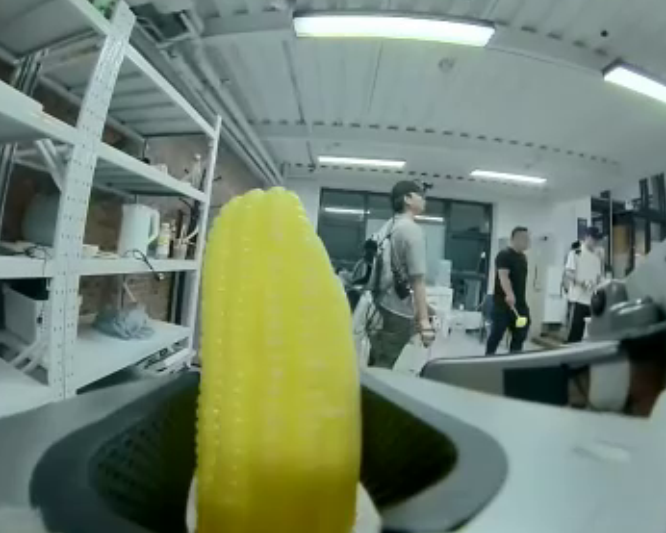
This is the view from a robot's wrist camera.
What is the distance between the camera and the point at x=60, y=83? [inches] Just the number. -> 33.0
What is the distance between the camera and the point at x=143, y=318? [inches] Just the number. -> 49.1
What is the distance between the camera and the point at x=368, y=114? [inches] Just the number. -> 122.3
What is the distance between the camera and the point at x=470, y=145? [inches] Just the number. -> 136.0
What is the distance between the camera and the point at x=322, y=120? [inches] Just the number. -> 129.2
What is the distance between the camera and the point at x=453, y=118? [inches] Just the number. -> 120.2
